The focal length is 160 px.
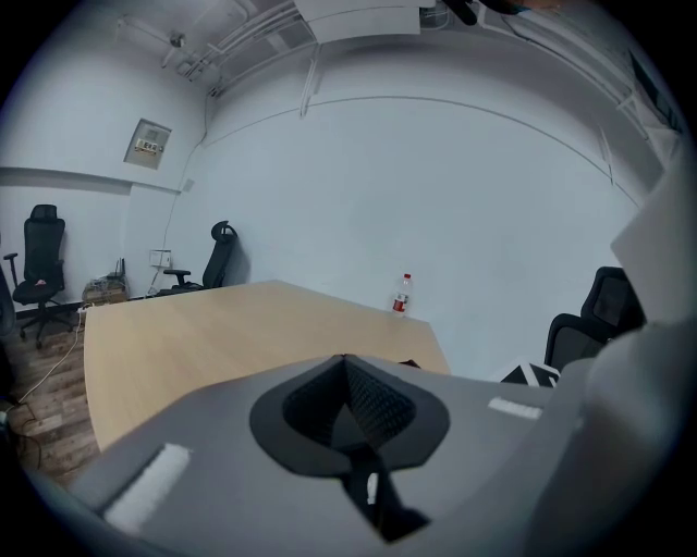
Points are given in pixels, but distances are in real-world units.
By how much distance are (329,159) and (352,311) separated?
97.6 centimetres

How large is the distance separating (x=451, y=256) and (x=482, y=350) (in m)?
0.596

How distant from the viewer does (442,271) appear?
2.658 feet

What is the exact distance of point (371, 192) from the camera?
89.3 cm

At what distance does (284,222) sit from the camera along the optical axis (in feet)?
3.570

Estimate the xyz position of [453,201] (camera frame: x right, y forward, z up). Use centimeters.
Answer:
(58.8, 76.1, 40.7)

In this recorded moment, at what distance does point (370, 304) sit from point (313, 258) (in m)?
0.461

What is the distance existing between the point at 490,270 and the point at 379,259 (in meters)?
0.629

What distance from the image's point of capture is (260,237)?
1.166m

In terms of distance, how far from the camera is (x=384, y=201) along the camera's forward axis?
2.873 feet

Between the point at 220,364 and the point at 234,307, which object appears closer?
the point at 220,364

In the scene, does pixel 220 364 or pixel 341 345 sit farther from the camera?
pixel 341 345

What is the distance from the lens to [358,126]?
874 millimetres

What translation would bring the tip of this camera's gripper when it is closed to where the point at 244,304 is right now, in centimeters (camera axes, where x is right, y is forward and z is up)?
(-43.0, 50.6, -6.4)

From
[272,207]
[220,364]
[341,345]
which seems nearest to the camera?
[220,364]

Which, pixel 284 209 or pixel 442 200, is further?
pixel 284 209

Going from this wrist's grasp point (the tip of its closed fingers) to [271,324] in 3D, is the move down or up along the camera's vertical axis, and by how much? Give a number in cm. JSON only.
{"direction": "down", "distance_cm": 11.3}

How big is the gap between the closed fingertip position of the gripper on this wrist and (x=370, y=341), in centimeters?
47.9

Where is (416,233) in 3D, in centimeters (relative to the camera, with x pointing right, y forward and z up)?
(38.4, 83.8, 23.2)

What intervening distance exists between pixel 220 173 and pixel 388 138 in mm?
1671

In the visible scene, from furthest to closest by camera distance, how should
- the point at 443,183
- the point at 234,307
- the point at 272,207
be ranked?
the point at 272,207 → the point at 443,183 → the point at 234,307

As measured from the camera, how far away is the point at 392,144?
0.827m

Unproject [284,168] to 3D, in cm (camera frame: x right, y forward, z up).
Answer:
(-45.9, 106.1, 81.1)

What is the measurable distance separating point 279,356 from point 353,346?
0.228m

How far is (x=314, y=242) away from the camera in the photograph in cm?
102.7

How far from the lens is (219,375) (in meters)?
0.259

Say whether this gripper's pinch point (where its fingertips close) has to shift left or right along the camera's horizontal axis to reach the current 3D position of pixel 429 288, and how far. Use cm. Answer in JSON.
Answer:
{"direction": "right", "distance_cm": 44.7}
